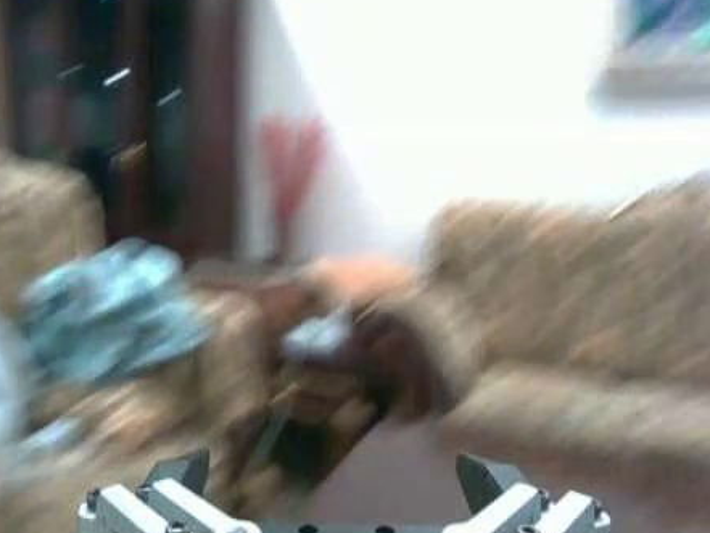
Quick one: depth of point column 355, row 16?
~2.78 metres

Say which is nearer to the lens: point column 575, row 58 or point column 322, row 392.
point column 322, row 392

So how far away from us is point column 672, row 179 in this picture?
~2.29 metres

